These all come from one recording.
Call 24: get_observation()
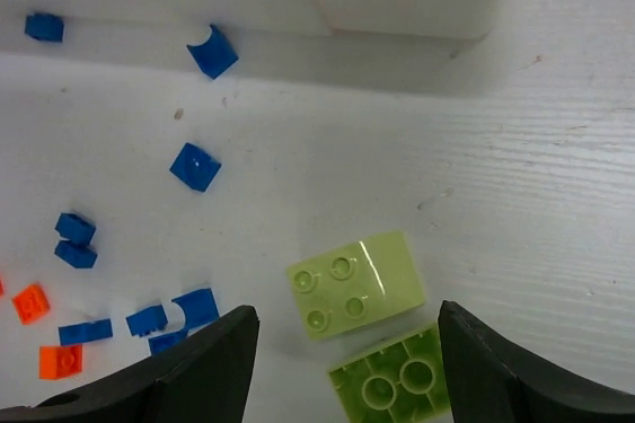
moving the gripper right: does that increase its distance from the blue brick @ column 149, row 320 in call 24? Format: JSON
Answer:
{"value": true}
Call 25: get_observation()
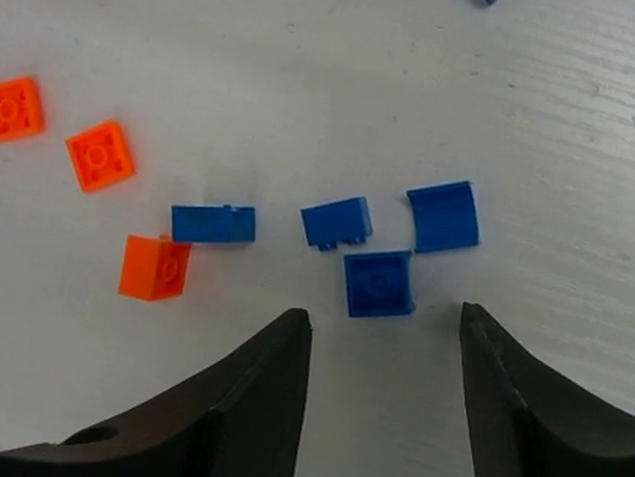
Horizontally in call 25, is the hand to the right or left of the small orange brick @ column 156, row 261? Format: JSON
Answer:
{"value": "right"}
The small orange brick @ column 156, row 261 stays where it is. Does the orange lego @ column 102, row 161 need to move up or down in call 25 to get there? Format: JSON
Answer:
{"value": "down"}
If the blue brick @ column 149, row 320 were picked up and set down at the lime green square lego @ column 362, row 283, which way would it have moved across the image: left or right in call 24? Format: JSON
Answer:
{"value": "right"}
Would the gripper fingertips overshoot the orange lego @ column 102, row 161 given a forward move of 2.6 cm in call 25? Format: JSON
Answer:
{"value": false}
